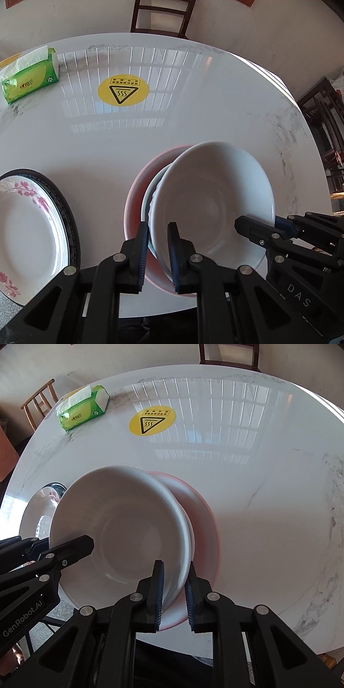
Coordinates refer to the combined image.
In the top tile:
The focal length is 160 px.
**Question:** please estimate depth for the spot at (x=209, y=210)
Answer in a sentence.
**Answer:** The spot at (x=209, y=210) sits 16.0 centimeters from the camera.

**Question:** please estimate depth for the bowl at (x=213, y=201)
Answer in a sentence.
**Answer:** The bowl at (x=213, y=201) sits 16.1 centimeters from the camera.

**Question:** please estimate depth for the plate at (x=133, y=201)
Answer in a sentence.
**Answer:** The plate at (x=133, y=201) sits 13.6 centimeters from the camera.

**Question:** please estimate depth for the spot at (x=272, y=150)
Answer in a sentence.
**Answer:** The spot at (x=272, y=150) sits 32.6 centimeters from the camera.

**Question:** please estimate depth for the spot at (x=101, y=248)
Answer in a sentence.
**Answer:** The spot at (x=101, y=248) sits 17.6 centimeters from the camera.

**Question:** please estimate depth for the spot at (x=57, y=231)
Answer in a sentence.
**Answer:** The spot at (x=57, y=231) sits 14.5 centimeters from the camera.

